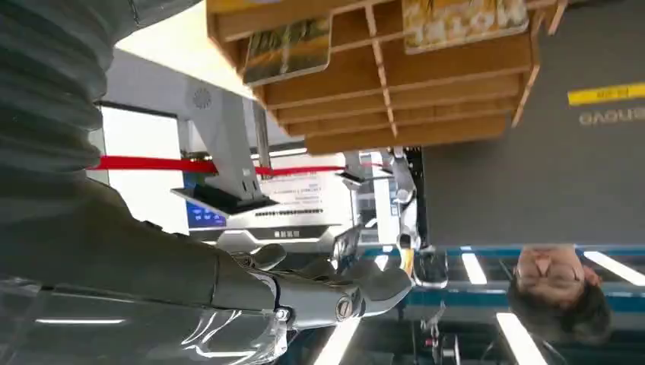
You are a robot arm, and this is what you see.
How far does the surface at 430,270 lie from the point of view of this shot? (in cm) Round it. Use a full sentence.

Seen from the camera, the surface at 430,270 lies at a depth of 218 cm.

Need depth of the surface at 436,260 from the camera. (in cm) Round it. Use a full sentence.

The z-distance from the camera to the surface at 436,260 is 220 cm.

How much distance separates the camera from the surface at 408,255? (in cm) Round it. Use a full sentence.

The distance between the lens and the surface at 408,255 is 207 cm.

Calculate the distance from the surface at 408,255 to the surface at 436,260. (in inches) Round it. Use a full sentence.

As the crow flies, the surface at 408,255 to the surface at 436,260 is 11 in.

